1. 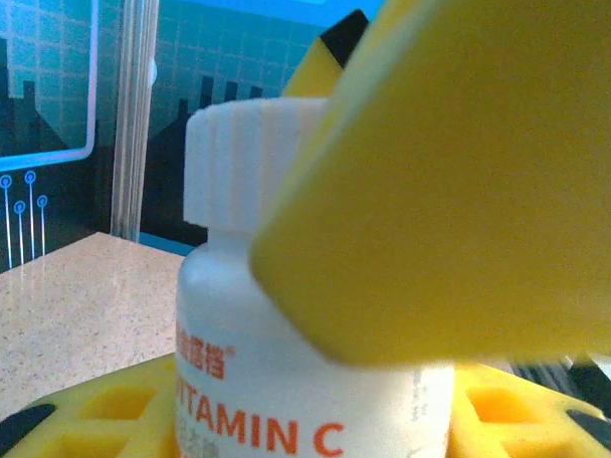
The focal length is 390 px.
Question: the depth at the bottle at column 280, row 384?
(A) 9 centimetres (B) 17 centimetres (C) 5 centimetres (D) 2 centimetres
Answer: (C)

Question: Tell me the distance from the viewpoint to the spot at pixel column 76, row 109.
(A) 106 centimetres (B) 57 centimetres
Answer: (B)

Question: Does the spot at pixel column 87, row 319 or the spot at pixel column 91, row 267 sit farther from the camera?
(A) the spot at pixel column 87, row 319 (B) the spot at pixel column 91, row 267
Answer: (B)

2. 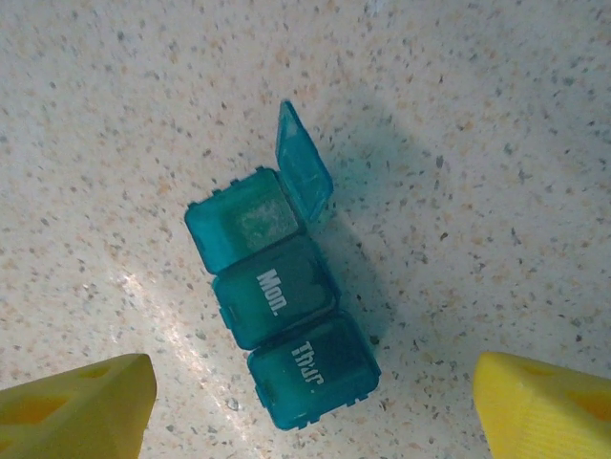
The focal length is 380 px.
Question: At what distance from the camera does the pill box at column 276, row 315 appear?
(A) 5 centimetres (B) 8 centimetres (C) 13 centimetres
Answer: (C)

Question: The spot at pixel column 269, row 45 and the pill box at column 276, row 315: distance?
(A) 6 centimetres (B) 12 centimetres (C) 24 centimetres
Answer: (B)

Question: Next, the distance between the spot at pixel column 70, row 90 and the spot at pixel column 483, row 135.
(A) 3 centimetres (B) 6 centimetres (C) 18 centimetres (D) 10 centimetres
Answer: (C)

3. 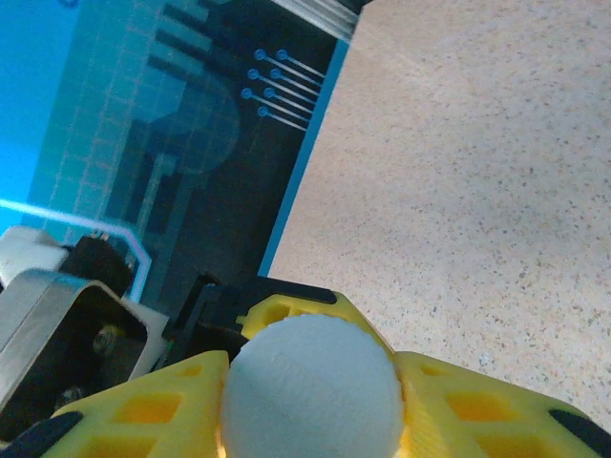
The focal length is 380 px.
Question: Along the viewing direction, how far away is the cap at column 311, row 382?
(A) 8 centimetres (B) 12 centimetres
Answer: (A)

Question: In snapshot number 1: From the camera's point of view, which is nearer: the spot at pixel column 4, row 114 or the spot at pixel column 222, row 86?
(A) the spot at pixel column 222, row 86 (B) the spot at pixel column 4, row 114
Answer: (B)

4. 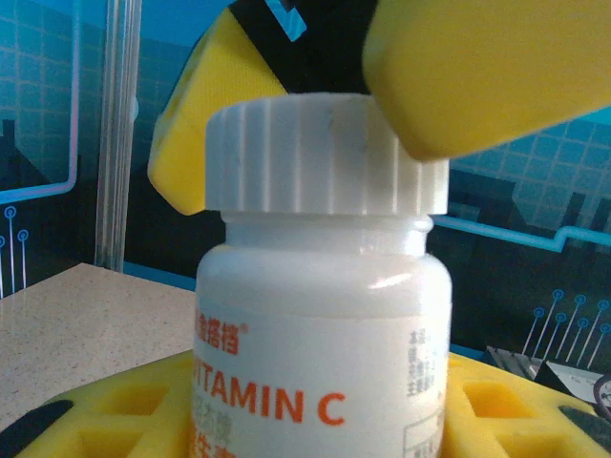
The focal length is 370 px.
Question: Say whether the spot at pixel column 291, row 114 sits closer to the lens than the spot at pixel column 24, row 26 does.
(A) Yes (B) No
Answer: (A)

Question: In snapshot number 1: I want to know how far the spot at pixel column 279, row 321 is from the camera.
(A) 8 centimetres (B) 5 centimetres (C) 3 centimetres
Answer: (B)

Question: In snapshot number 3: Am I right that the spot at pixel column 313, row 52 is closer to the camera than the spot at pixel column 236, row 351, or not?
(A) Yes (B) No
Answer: (B)

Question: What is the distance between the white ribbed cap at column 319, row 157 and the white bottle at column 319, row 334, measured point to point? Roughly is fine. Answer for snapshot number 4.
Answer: 2 centimetres.

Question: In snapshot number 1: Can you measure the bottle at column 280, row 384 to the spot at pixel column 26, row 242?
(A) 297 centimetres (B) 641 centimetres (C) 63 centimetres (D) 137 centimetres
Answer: (C)

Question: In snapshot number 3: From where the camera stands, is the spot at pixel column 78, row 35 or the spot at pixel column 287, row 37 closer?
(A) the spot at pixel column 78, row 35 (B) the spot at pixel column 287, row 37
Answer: (A)

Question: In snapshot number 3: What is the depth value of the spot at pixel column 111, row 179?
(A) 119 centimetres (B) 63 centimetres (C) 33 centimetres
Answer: (B)

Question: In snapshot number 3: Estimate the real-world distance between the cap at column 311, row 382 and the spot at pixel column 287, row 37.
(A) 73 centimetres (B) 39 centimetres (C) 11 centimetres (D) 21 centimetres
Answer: (A)

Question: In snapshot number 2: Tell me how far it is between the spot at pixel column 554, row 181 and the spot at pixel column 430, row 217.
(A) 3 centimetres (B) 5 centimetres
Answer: (B)

